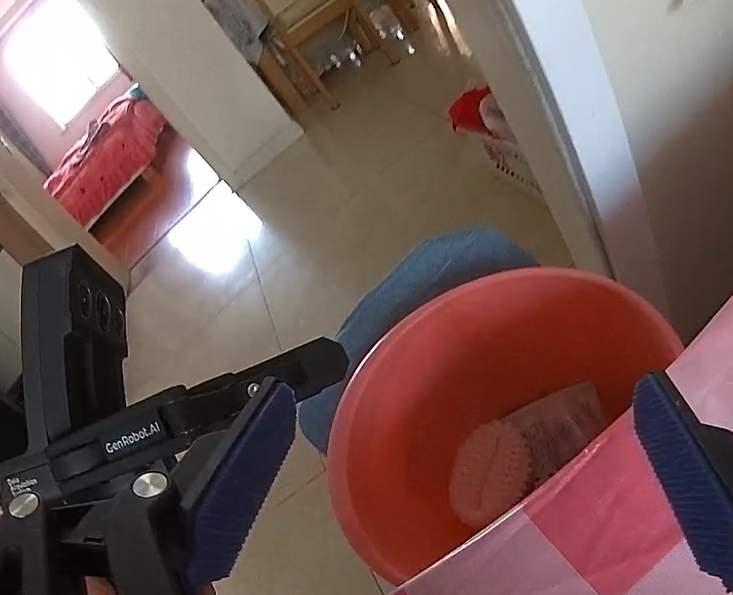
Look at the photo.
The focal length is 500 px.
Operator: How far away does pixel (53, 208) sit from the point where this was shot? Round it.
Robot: about 83 inches
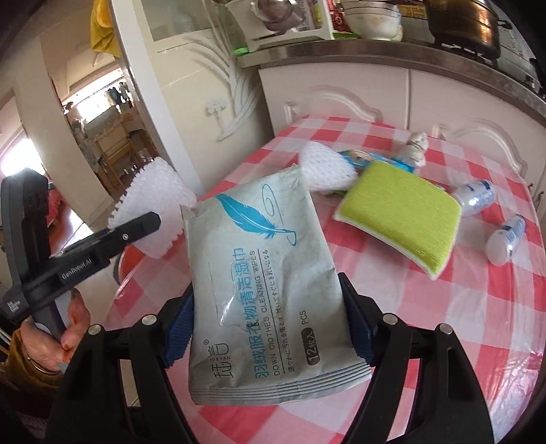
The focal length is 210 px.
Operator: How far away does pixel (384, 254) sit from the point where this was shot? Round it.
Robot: about 8 inches
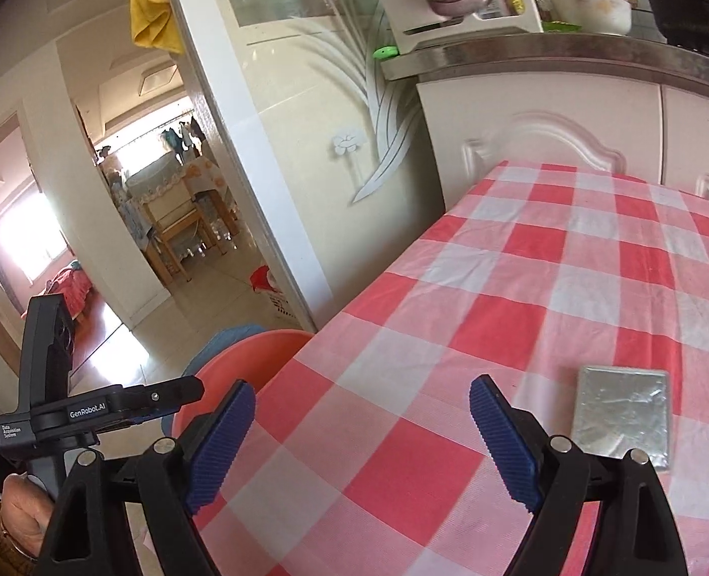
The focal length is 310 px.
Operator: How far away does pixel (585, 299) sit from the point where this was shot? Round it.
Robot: about 7 inches
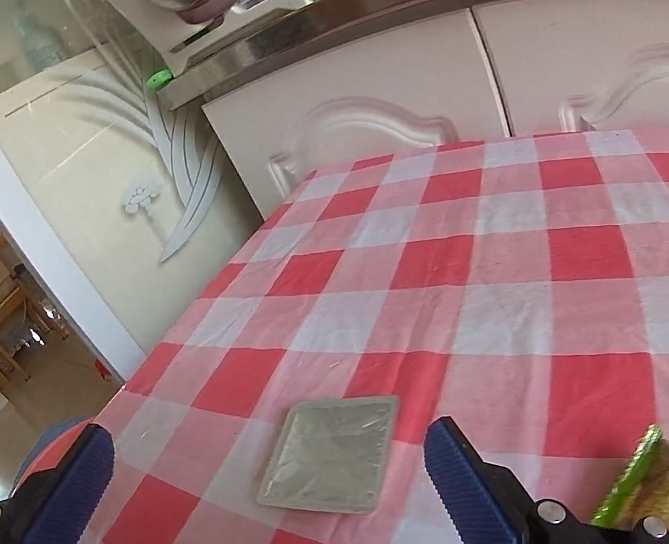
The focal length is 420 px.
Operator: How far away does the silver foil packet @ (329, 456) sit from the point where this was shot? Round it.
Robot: about 7 inches
